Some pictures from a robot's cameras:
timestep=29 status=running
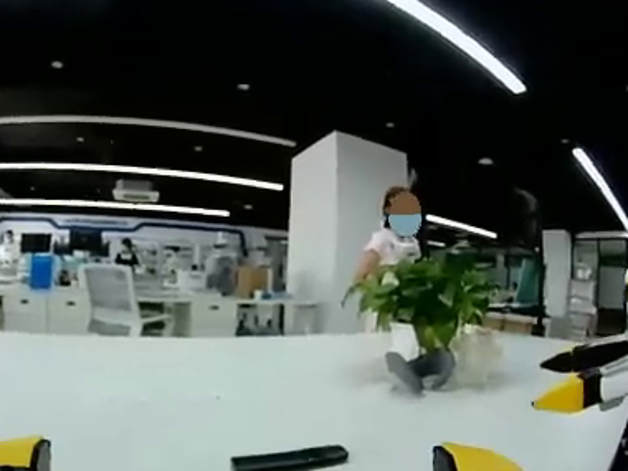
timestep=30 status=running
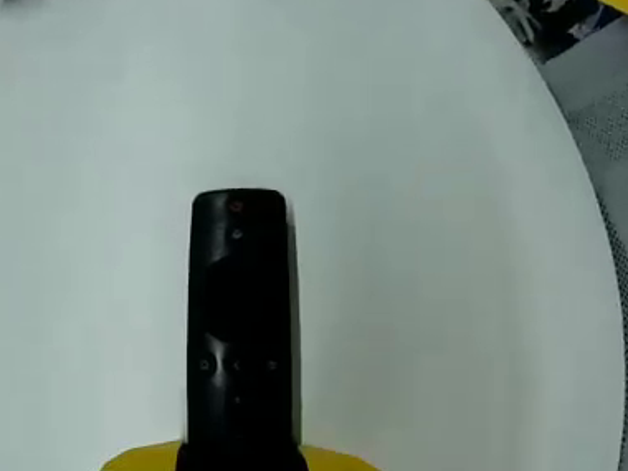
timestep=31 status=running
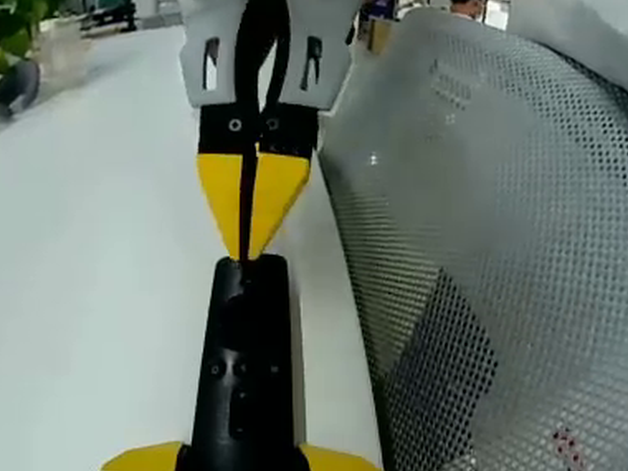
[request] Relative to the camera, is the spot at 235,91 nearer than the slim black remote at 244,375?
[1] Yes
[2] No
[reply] [2]
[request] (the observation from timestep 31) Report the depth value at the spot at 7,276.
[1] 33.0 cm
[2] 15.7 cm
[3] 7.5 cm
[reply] [2]
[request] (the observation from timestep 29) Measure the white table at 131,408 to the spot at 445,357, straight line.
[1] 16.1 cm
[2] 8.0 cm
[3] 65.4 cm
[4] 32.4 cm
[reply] [3]
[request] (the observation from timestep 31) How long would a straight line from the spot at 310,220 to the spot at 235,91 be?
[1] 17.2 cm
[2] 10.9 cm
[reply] [2]
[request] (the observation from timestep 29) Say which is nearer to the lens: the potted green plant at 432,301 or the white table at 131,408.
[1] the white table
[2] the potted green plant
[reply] [1]
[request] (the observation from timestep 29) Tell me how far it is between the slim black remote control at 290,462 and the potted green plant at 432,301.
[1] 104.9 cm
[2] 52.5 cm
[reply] [2]
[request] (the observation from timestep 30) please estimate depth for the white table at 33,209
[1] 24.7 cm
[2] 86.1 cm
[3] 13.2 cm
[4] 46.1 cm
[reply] [3]
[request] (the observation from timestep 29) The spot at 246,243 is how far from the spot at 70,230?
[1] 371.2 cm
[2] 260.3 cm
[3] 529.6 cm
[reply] [2]
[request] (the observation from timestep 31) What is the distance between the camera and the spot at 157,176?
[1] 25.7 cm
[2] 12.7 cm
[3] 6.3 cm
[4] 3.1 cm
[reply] [1]
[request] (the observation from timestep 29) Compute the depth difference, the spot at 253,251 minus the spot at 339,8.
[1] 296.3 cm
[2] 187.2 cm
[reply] [1]
